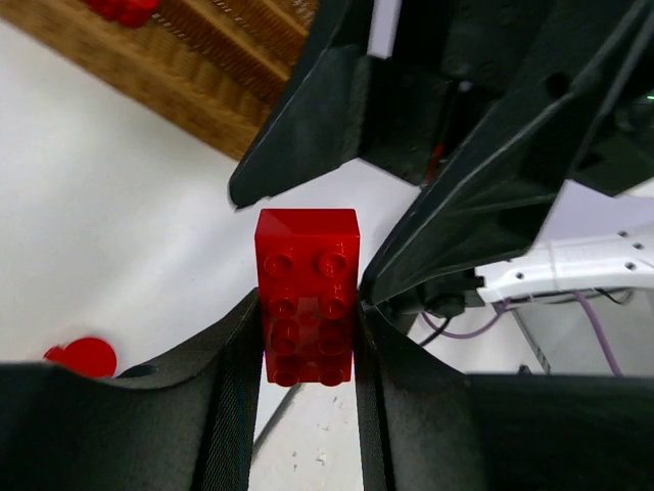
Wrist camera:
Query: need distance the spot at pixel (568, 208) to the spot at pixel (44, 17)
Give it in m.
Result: Straight line: 0.749 m.
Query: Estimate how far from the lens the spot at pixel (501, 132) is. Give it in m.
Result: Somewhere near 0.109 m.
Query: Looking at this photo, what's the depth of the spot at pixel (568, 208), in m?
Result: 0.683 m.
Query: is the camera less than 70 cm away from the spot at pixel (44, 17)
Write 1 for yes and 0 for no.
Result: 1
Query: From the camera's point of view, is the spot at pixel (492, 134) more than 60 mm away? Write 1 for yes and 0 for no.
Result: 1
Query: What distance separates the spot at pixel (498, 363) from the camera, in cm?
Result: Roughly 78.6 cm from the viewpoint.
